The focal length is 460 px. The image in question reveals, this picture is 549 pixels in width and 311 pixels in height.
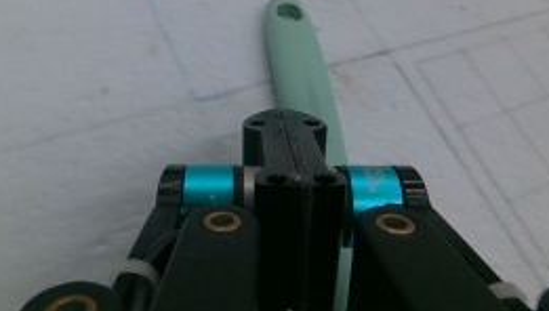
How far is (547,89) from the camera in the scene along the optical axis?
15.6cm

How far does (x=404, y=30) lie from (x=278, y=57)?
4.9 centimetres

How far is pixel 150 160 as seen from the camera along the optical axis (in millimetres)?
112

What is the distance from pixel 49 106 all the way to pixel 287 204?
73 millimetres

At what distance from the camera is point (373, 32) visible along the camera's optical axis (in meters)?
0.150

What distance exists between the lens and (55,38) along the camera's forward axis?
0.120 metres

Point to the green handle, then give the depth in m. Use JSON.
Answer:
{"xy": [297, 55], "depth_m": 0.134}

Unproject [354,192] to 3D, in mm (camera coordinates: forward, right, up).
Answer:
(81, 13, -6)

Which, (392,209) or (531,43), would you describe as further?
(531,43)

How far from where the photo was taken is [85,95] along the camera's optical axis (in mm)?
115

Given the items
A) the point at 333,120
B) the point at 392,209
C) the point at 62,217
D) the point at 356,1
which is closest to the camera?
the point at 392,209

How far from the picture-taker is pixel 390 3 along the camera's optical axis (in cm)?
15.8

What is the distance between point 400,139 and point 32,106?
10.0 centimetres

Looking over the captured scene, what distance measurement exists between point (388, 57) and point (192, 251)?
0.107m

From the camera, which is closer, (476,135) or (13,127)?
(13,127)

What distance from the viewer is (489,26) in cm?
16.5

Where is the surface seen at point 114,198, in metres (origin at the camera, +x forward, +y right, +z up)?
(0.106, -0.038, -0.010)

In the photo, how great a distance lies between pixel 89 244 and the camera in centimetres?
10.0
